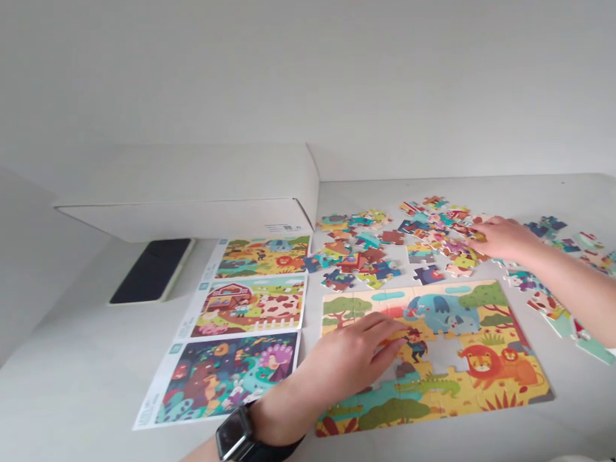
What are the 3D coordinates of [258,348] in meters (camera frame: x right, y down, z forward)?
(-0.071, 0.230, 0.385)

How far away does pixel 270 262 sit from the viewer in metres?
0.505

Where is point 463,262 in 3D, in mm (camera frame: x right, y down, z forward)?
(285, 78, 382)

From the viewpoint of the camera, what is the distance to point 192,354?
0.412m

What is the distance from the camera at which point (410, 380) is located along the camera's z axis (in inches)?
10.99

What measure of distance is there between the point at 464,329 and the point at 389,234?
0.911 ft

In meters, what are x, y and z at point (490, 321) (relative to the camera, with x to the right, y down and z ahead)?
(0.279, 0.192, 0.293)

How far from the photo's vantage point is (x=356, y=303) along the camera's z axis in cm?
38.8

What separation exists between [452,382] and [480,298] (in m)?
0.171

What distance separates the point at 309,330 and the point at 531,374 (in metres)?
0.341

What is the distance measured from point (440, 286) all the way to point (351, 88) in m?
0.942

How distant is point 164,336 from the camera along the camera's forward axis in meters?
0.452

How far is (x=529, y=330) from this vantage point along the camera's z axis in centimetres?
26.4

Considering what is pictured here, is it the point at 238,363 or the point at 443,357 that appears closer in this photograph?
the point at 443,357

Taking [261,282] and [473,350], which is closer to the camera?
[473,350]

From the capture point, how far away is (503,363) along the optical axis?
24.8cm

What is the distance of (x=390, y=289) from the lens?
389mm

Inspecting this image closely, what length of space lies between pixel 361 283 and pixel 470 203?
373 mm

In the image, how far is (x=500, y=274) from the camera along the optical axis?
34.4 cm

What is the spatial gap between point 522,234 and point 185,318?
57.9 cm

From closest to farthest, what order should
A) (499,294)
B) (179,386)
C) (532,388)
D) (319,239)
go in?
(532,388)
(499,294)
(179,386)
(319,239)

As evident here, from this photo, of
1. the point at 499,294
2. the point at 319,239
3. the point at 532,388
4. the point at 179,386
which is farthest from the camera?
the point at 319,239

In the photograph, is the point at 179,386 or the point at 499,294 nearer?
the point at 499,294
